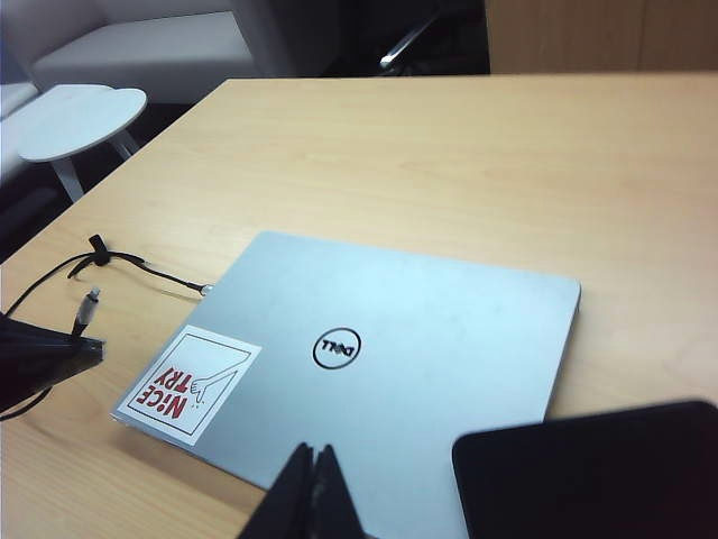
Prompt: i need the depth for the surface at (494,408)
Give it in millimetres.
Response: about 336 mm

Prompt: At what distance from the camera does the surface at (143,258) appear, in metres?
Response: about 0.598 m

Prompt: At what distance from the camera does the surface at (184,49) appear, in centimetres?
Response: about 225.9 cm

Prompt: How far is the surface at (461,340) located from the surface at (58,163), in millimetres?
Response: about 2170 mm

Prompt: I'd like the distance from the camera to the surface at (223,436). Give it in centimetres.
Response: about 37.4 cm

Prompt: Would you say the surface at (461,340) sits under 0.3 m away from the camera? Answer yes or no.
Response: no

